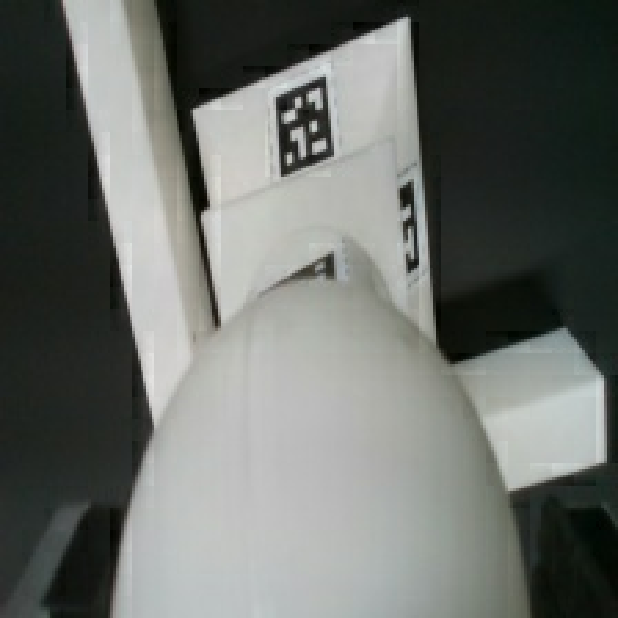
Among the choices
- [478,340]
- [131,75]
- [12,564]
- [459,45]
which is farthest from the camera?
[12,564]

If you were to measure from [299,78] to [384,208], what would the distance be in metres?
0.06

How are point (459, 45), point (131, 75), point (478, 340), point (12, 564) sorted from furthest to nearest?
point (12, 564), point (478, 340), point (459, 45), point (131, 75)

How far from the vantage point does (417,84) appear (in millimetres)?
172

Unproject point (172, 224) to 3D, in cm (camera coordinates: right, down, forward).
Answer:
(-5.3, -1.7, 16.5)

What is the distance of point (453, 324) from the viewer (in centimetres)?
19.1

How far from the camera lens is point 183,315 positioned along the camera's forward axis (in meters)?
0.17

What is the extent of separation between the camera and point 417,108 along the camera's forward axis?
17.4cm

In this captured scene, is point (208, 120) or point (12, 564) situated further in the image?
point (12, 564)

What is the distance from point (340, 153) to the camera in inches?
6.35

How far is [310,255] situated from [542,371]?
114 mm

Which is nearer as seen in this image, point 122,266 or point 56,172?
point 122,266

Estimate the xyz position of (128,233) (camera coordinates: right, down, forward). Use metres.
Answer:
(-0.067, -0.014, 0.158)

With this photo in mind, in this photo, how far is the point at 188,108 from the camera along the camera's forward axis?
0.584 feet

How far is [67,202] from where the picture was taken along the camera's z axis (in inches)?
7.41

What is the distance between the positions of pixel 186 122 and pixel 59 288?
74 millimetres

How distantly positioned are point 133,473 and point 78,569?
0.15 metres

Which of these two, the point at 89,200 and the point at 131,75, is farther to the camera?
the point at 89,200

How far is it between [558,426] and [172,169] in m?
0.16

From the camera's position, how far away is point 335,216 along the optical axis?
0.399ft

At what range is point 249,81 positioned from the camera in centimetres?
17.5

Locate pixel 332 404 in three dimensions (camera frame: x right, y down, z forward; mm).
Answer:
(2, 7, 52)

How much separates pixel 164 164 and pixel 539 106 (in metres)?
0.15
